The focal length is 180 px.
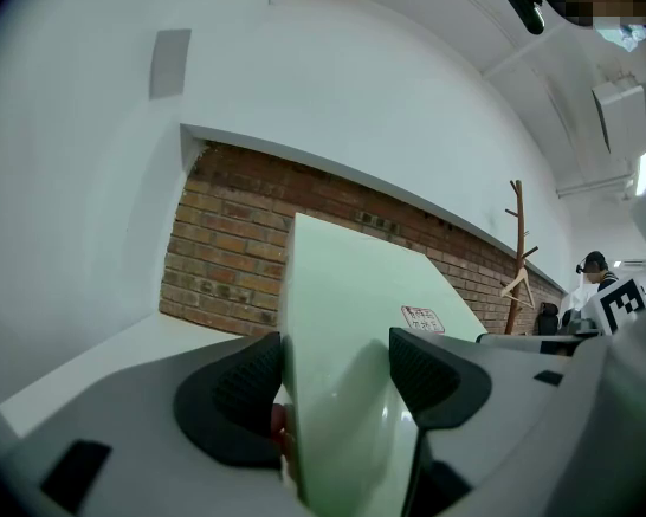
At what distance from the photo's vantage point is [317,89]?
490mm

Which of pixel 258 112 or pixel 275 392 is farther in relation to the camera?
pixel 258 112

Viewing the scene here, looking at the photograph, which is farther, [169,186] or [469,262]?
[469,262]

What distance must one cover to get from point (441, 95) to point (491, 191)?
61.2 cm

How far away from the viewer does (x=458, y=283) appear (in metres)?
0.854

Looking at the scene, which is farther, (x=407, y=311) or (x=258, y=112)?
(x=258, y=112)

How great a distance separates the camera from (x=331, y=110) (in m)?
0.507

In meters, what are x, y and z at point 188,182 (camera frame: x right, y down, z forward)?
(-0.505, -0.275, 0.549)

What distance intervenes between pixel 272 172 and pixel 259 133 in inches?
6.66

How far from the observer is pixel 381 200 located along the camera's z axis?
727 millimetres

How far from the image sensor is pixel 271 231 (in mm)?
628

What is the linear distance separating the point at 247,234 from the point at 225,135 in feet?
1.132

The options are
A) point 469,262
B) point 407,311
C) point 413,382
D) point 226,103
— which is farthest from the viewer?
point 469,262

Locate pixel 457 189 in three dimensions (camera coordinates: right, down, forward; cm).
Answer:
(60.3, -30.4, 64.9)

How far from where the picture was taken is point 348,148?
52.6 cm

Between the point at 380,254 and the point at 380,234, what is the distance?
61.7 centimetres

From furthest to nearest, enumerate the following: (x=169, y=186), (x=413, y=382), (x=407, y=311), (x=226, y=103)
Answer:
(x=169, y=186) → (x=226, y=103) → (x=407, y=311) → (x=413, y=382)

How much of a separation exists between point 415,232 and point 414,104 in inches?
23.92

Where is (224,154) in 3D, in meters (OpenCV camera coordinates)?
(-0.383, -0.392, 0.574)

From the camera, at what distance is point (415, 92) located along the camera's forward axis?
59.2 centimetres

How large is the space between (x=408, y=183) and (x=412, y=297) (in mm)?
599

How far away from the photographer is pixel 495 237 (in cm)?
73.6

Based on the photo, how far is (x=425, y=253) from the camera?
2.588 ft
